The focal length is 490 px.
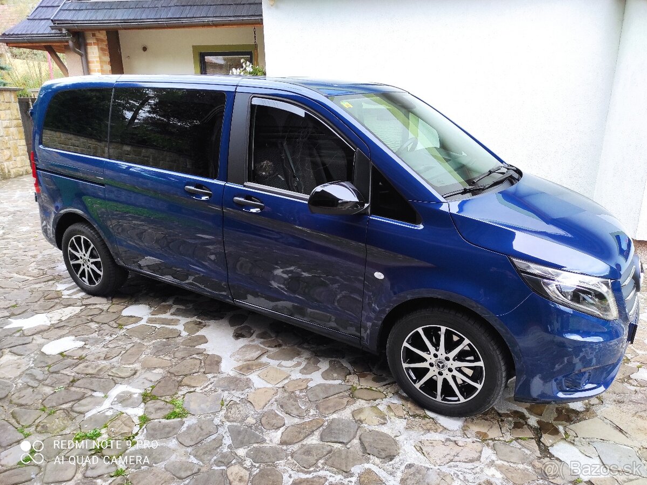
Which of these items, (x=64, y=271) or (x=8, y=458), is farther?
(x=64, y=271)

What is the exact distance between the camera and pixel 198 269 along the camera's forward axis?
12.5ft

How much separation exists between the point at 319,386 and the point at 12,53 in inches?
1193

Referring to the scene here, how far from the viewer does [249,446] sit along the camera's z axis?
278 centimetres

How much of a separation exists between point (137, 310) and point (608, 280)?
3772 millimetres

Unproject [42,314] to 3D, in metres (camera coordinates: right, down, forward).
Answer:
(-2.56, 0.65, 4.42)

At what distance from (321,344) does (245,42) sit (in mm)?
8749

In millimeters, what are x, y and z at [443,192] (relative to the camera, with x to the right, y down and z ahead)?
(707, -295, 2859)

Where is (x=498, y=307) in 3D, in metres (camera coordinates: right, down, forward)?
(0.93, 0.35, 2.59)

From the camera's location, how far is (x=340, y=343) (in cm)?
389

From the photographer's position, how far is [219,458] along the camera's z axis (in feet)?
8.85

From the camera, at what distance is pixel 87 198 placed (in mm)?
4290

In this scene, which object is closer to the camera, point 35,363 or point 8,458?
point 8,458

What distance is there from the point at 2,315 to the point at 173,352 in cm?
188

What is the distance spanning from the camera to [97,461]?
2.68 m

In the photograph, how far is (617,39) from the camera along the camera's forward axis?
615cm

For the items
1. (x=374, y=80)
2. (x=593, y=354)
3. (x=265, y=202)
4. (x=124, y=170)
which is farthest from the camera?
(x=374, y=80)

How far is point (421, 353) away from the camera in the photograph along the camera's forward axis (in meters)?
2.94

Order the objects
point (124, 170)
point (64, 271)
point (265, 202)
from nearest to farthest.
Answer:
point (265, 202)
point (124, 170)
point (64, 271)

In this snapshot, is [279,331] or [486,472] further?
[279,331]

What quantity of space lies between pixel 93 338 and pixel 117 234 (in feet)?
2.97

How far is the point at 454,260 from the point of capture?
267 centimetres

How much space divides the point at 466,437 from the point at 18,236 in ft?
21.6
